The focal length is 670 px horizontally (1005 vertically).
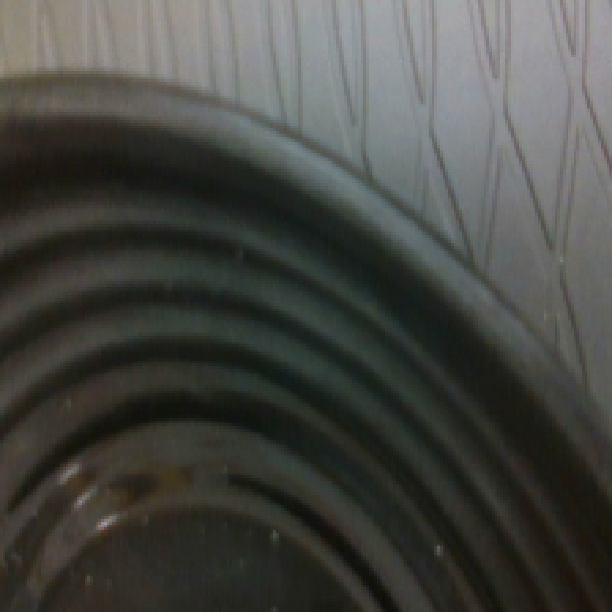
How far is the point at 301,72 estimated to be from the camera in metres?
0.100

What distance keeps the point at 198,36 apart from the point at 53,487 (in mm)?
52

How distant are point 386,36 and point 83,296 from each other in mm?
48

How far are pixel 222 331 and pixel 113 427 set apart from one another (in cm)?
2.5

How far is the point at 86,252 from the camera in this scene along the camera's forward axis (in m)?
0.082

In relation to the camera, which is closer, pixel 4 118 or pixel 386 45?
pixel 4 118

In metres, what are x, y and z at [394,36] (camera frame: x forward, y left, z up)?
(0.096, -0.011, 0.026)

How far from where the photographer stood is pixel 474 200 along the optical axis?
94 mm

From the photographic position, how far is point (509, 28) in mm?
92

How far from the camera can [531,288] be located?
0.302ft

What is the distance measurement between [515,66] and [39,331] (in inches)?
2.70

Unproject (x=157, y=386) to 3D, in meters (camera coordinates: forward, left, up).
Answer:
(0.096, 0.023, -0.008)

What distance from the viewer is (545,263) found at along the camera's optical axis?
0.092 m

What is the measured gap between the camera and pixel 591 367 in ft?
0.296

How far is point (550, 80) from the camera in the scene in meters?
0.091

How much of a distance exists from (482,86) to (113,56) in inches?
2.24

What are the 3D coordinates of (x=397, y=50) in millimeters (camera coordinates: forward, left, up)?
(96, -12, 24)

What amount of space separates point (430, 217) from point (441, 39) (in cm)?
1.7

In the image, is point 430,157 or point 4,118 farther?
point 430,157

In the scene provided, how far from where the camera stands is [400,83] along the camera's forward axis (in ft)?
0.315
